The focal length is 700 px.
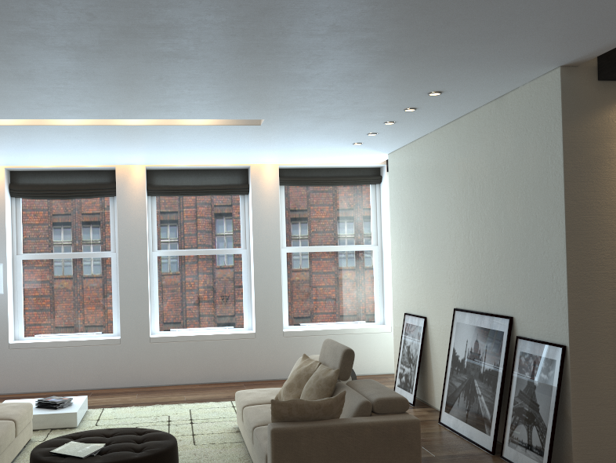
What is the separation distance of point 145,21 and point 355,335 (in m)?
6.77

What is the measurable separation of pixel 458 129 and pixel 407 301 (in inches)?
95.0

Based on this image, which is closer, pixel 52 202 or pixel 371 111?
pixel 371 111

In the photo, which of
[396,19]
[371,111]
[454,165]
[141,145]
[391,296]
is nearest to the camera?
[396,19]

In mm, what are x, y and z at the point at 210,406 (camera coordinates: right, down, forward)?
(-1112, 1998, 7813)

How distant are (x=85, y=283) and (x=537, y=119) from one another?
6.52 metres

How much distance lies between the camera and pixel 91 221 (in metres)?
9.61

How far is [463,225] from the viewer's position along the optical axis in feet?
22.4

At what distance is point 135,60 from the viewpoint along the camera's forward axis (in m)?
4.56

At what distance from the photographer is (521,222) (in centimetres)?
571

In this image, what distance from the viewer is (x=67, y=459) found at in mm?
4574

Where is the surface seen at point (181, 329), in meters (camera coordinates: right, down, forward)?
(-1.79, 1.39, 9.69)

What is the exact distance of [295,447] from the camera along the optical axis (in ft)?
14.5

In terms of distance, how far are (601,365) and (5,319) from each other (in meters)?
7.24

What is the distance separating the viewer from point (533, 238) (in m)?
5.53

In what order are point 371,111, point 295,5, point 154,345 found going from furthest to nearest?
point 154,345 → point 371,111 → point 295,5

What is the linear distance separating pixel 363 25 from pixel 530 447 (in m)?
3.36

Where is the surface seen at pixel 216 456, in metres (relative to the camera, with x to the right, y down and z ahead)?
(-0.77, 1.90, 5.79)

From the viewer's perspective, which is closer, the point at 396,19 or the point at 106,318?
the point at 396,19

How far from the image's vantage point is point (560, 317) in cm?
516

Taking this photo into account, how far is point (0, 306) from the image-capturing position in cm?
897

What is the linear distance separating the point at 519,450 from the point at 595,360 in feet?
3.09
